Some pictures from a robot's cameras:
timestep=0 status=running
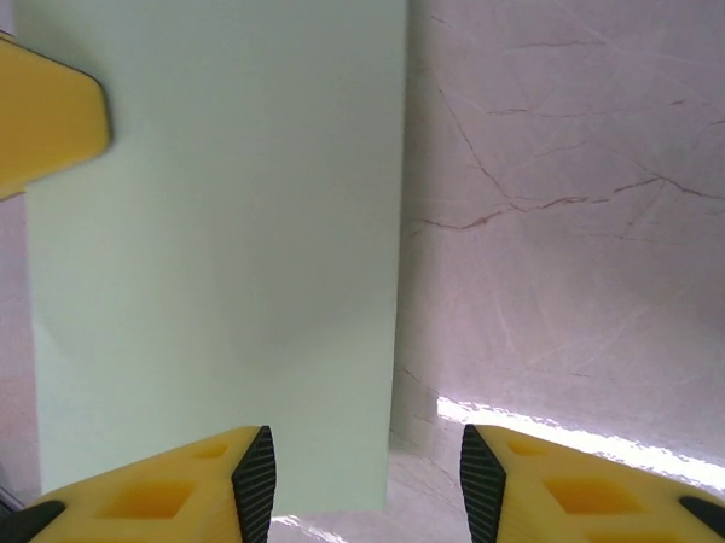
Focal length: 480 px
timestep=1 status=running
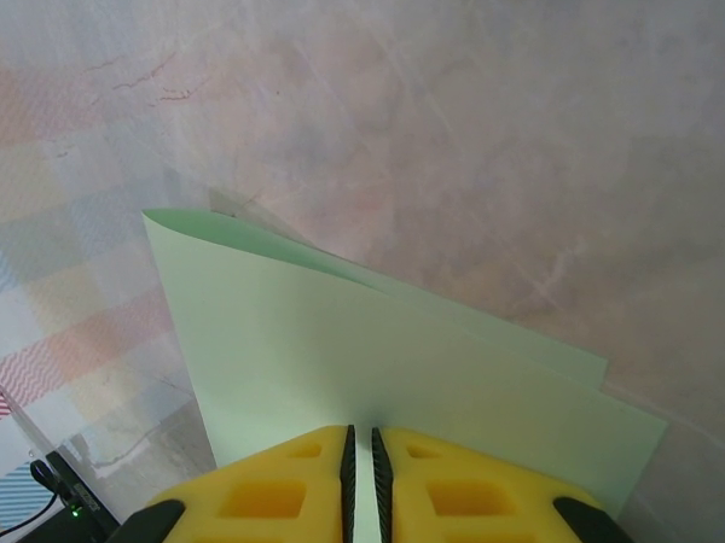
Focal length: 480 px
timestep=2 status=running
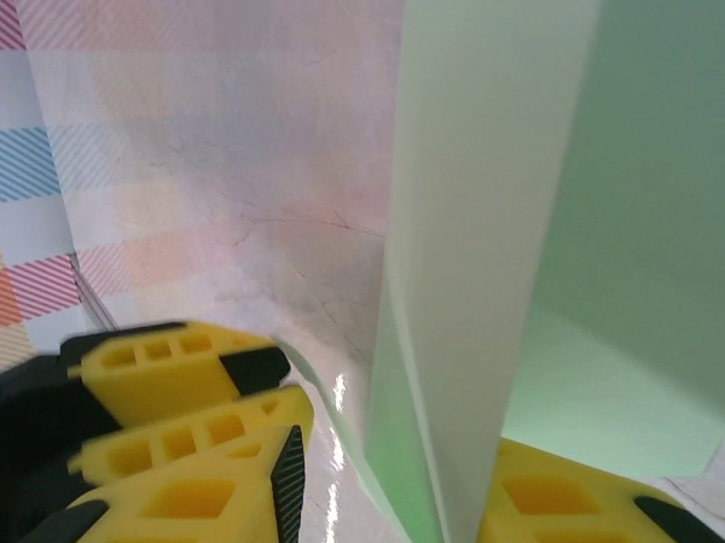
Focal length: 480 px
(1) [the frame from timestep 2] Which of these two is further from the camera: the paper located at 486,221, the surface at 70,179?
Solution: the surface at 70,179
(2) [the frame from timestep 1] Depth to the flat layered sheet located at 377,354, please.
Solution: approximately 3.2 in
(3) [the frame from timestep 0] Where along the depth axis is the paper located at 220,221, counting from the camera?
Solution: approximately 5.2 in
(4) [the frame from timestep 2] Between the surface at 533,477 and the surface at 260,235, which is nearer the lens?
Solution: the surface at 533,477
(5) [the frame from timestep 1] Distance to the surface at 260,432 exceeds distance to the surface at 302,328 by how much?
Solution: approximately 1.4 in
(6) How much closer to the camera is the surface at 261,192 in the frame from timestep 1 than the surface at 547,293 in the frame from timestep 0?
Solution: 1.9 in
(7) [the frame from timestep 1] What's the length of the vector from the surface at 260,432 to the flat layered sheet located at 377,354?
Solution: approximately 2.4 in
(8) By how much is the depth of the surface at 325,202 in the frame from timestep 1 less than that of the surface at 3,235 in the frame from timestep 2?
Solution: 20.5 in
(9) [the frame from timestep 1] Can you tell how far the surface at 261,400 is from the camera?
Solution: approximately 4.6 in
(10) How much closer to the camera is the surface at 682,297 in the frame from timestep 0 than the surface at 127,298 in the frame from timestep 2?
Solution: 13.2 in
